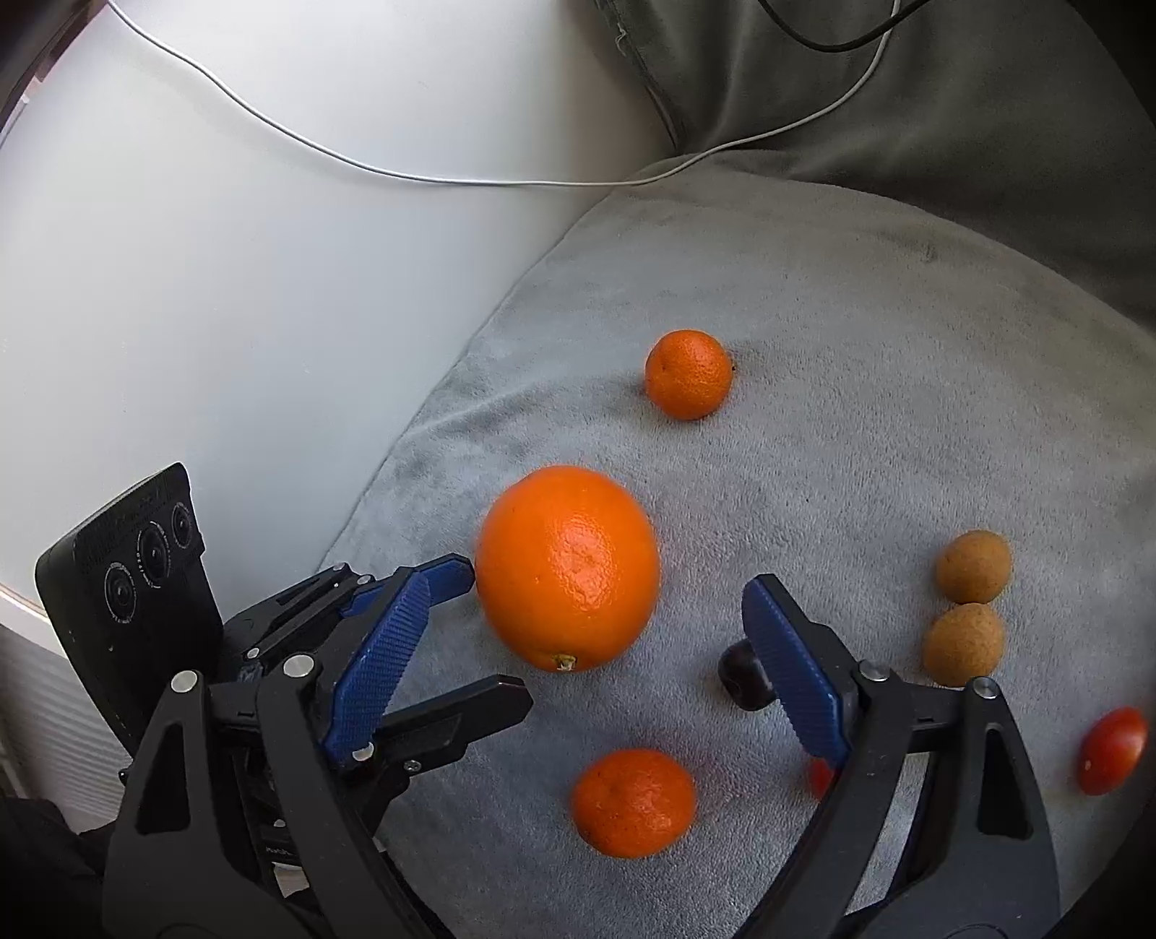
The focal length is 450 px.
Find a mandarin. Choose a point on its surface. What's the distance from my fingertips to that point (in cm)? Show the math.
Where the fingertips would meet: at (584, 578), depth ≈ 12.9 cm
Mandarin: at (688, 375), depth ≈ 16.6 cm
Ahead = object depth − fingertip depth = 16.6 − 12.9 = 3.7 cm
Right of the fingertips ≈ 4.0 cm
Down from the fingertips ≈ -6.7 cm
Distance = √(ahead² + right² + down²) = √(3.7² + 4.0² + (-6.7)²) = 8.6 cm
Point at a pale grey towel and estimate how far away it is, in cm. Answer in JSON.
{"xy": [831, 325], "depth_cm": 16.6}
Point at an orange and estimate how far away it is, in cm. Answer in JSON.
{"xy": [567, 567], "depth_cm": 12.5}
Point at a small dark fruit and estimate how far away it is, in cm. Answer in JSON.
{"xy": [737, 668], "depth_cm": 11.9}
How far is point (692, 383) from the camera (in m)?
0.17
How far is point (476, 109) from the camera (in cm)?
20.6
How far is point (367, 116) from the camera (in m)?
0.17
